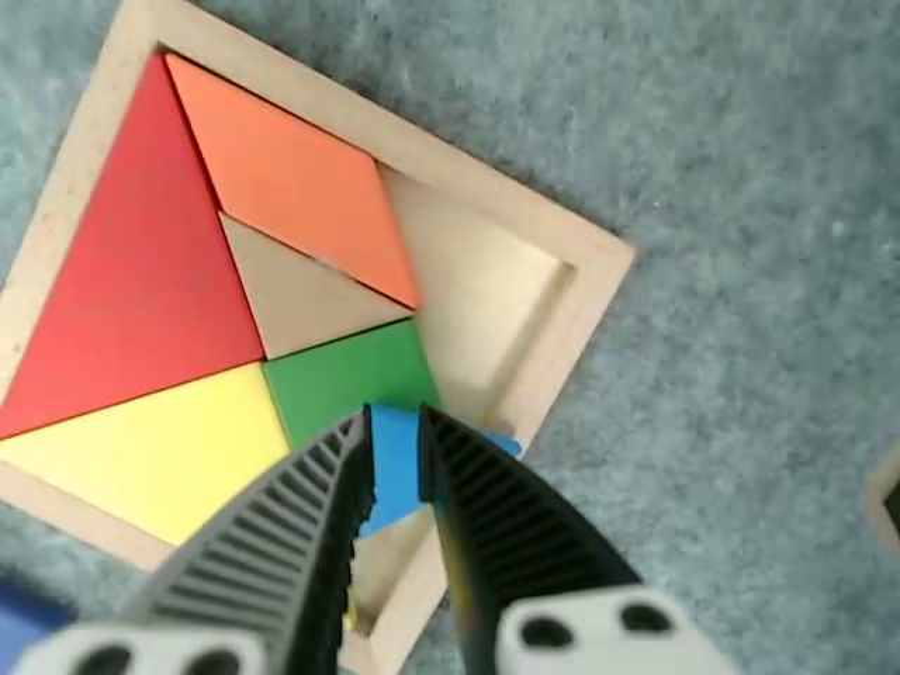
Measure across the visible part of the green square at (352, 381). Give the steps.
Real size ≈ 3.5 cm
Edge pixels: (276, 405), (424, 359)
Apparent size = √((424 − 276)² + (405 − 359)²) = 155 px
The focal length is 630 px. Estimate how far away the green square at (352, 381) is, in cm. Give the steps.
Depth = focal length × real size ÷ apparent size = 630 × 3.5 ÷ 155 = 14.2 cm
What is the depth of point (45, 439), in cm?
14.6
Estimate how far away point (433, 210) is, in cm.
14.2
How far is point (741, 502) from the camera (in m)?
0.152
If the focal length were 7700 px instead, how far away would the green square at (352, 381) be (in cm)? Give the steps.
Depth = focal length × real size ÷ apparent size = 7700 × 3.5 ÷ 155 = 173.9 cm
